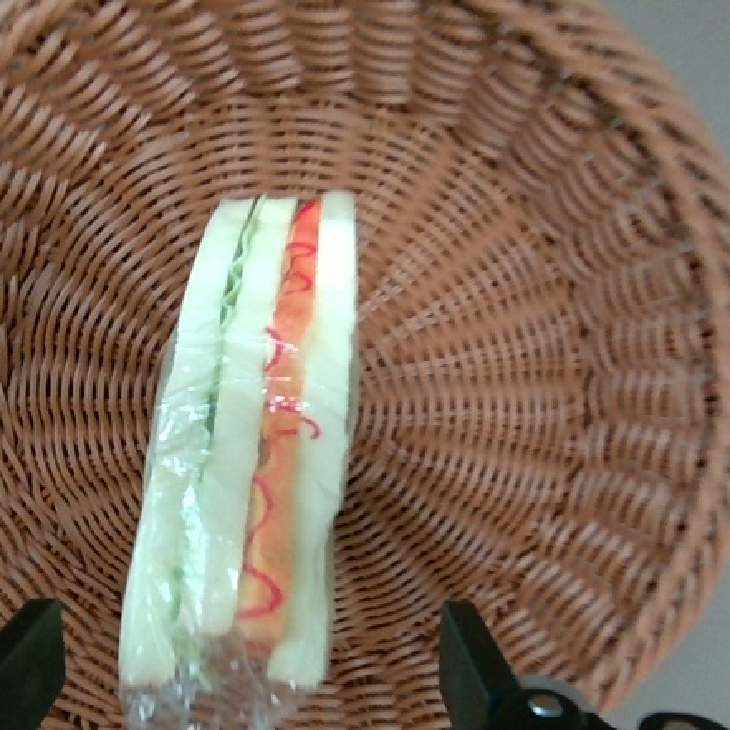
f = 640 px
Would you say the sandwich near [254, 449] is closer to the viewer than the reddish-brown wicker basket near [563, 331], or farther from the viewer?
closer
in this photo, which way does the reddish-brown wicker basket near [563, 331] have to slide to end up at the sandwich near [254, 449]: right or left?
left
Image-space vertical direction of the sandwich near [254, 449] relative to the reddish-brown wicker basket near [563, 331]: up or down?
down
